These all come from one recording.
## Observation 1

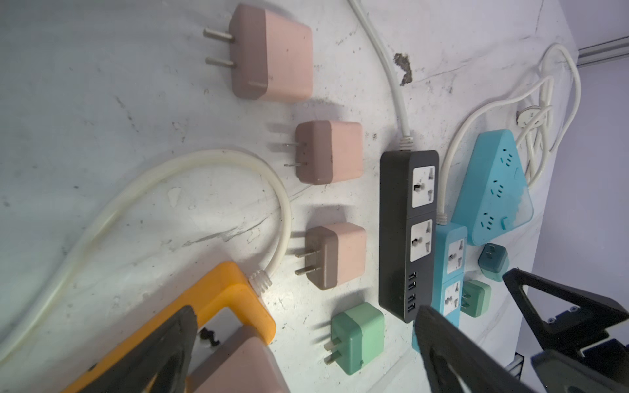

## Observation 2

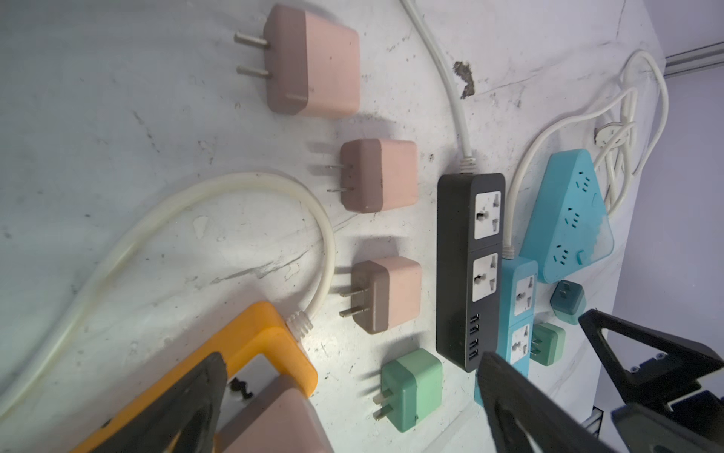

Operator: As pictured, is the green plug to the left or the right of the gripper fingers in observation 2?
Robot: right
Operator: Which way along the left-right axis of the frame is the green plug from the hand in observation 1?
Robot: right
